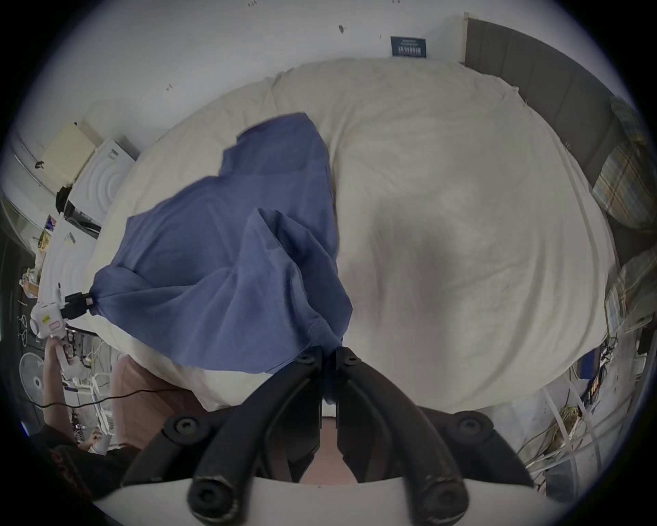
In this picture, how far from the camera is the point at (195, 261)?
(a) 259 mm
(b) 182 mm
a
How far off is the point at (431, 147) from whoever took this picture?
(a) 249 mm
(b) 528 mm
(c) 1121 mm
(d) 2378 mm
a
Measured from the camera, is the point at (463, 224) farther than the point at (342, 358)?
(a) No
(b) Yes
b
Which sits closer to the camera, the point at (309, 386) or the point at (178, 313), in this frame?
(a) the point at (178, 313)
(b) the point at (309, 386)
b
